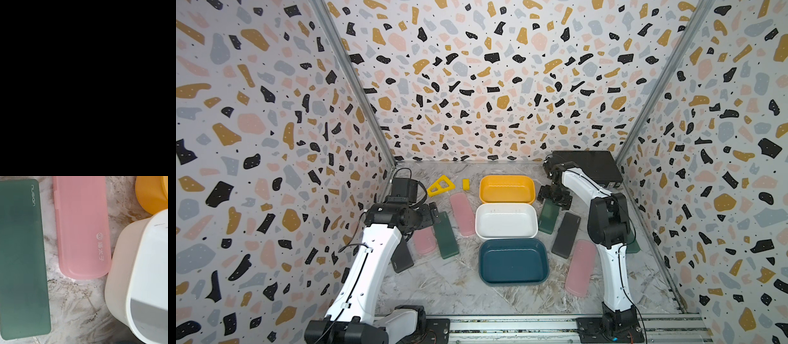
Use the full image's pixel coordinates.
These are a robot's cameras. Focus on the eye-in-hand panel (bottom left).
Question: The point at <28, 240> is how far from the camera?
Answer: The depth of the point at <28, 240> is 26.9 centimeters.

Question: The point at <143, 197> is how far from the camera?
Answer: The depth of the point at <143, 197> is 36.0 centimeters.

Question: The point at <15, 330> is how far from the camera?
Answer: The depth of the point at <15, 330> is 26.4 centimeters.

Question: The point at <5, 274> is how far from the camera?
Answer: The depth of the point at <5, 274> is 25.5 centimeters.

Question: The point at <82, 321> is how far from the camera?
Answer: The depth of the point at <82, 321> is 34.0 centimeters.

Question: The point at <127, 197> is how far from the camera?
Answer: The depth of the point at <127, 197> is 37.1 centimeters.

